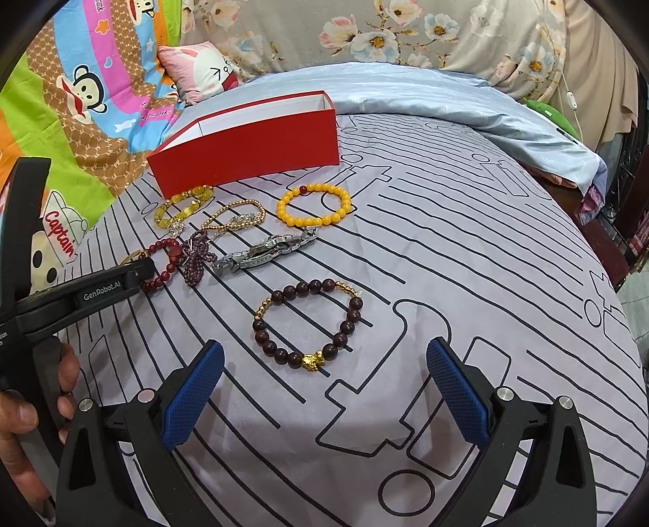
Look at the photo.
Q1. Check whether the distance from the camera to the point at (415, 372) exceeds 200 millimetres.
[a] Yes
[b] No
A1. b

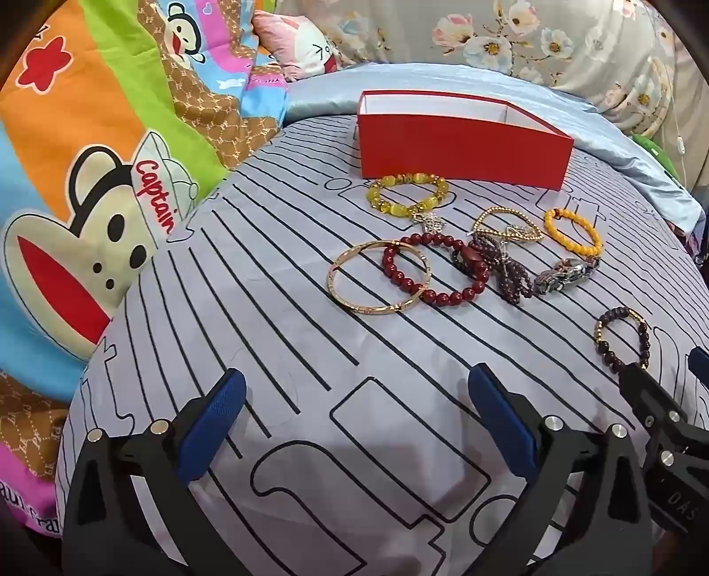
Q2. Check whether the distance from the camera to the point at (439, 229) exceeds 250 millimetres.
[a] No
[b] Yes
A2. a

